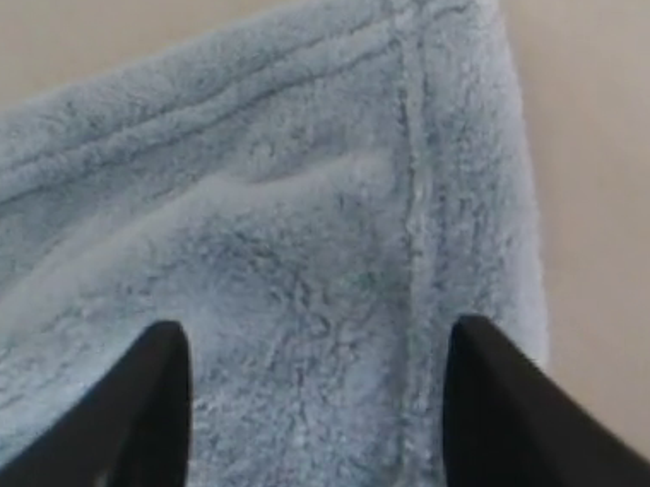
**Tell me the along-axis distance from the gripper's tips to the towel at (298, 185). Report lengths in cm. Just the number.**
5.8

